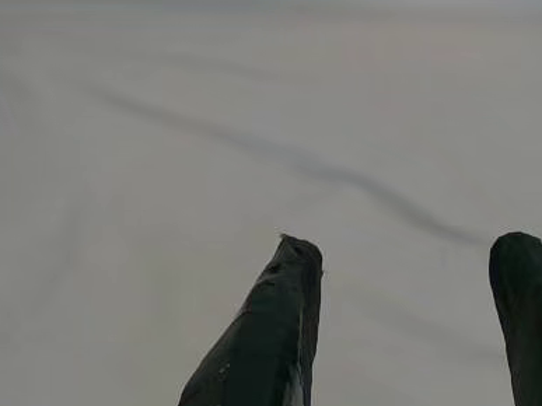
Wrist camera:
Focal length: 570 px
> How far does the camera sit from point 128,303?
0.370 metres
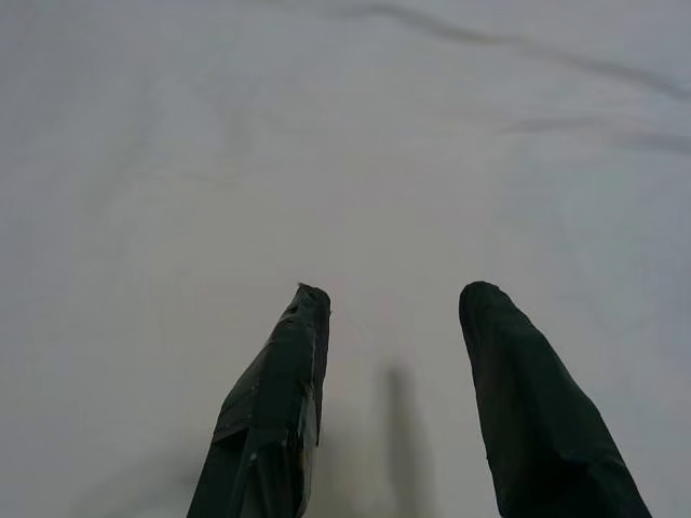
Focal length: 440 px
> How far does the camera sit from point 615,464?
0.060 metres
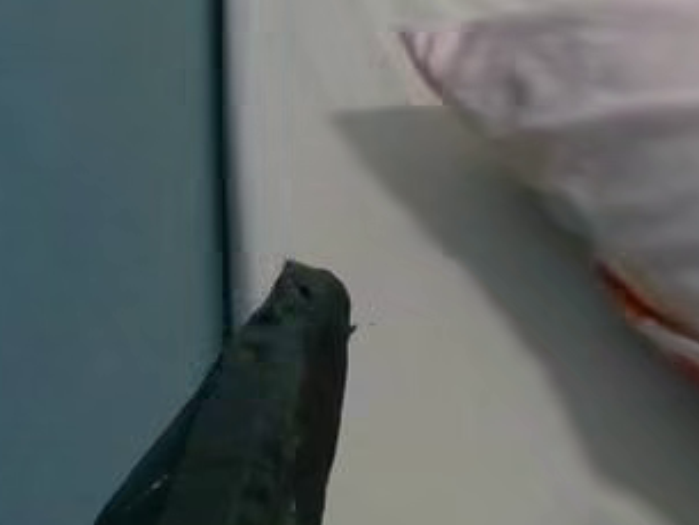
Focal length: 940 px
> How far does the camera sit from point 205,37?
0.695 metres
